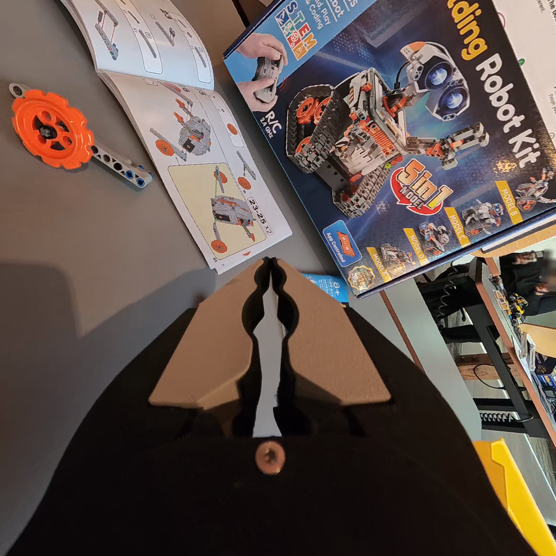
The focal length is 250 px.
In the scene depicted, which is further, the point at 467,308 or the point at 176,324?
the point at 467,308

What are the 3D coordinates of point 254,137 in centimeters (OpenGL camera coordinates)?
(-3.0, 17.8, -32.0)

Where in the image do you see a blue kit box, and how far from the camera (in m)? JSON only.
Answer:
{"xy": [397, 127], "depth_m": 0.260}

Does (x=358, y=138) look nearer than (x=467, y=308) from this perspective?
Yes

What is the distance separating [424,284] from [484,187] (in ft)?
6.031

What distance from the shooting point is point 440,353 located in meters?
0.524

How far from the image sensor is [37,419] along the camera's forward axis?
12.2 cm

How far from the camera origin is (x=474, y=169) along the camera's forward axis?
0.254 m

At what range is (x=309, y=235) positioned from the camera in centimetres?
33.6

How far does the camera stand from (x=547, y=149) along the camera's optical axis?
238 mm

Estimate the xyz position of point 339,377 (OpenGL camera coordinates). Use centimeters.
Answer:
(1.7, -2.8, -7.0)

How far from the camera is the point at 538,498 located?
133.99 inches

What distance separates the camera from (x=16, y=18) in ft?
0.569

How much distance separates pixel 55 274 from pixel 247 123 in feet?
0.898

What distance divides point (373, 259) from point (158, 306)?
235mm

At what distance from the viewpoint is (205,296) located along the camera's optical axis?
0.205m

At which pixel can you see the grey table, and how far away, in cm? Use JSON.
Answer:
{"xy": [71, 257], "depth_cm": 15.2}

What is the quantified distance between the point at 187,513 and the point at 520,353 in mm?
1995

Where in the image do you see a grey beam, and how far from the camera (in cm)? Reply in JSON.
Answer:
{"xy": [119, 166], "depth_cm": 18.1}

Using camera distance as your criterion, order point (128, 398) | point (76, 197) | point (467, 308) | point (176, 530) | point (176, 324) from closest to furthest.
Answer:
point (176, 530) < point (128, 398) < point (176, 324) < point (76, 197) < point (467, 308)

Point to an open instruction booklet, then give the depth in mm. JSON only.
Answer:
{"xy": [185, 143], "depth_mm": 231}
